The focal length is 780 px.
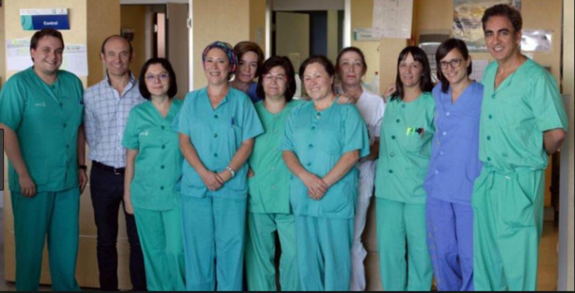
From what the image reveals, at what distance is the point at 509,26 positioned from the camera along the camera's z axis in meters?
3.35

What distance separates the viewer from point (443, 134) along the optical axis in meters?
3.77

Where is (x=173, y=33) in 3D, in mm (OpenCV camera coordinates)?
(-1299, -1287, 8875)

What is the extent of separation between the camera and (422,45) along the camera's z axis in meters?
7.13

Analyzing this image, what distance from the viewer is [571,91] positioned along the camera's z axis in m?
3.29

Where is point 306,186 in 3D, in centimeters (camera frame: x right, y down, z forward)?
(9, 20, 385)

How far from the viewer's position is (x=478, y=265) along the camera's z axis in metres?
3.53

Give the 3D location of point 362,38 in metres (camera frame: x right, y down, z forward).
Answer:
(0.83, -1.21, 8.68)

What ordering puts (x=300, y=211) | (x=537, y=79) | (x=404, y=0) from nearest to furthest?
(x=537, y=79) → (x=300, y=211) → (x=404, y=0)

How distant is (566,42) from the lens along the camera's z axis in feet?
10.5

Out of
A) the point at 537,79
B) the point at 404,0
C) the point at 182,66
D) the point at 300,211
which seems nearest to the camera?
the point at 537,79

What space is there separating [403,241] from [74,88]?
1.95 metres

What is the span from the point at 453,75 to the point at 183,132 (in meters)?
1.38

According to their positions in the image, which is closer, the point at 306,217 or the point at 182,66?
the point at 306,217

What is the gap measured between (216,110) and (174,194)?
1.67ft

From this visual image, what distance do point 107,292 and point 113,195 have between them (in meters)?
0.56

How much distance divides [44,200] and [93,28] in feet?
4.18

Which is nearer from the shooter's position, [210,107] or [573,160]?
[573,160]

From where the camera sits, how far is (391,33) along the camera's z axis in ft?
22.2

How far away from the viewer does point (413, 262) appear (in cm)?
402

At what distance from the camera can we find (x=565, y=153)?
336 cm

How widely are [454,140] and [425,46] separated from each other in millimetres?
3521

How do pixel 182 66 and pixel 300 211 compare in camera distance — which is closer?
pixel 300 211
